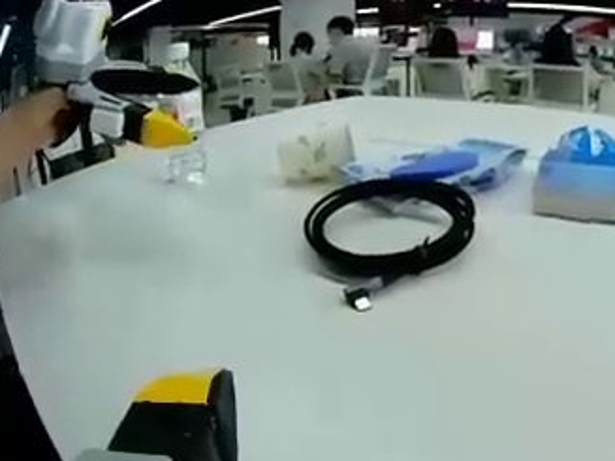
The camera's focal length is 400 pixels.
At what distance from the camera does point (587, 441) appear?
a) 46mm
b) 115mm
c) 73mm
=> b
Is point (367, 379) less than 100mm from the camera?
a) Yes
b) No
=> b
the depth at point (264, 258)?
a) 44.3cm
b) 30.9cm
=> b
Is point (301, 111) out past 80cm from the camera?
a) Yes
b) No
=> a
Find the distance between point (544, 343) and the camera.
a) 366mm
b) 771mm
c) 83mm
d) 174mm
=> d
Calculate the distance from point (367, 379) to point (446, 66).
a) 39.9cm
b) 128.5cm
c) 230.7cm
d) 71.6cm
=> c
